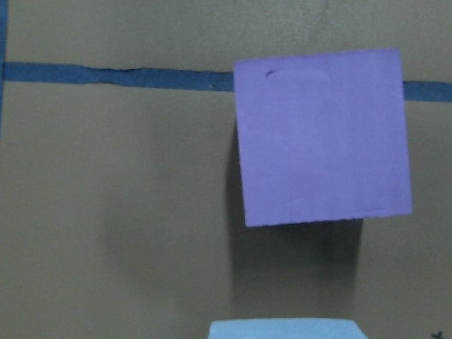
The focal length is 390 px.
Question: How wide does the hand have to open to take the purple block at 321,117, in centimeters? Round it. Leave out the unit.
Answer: 6

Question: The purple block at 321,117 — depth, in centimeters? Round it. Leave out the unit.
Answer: 14

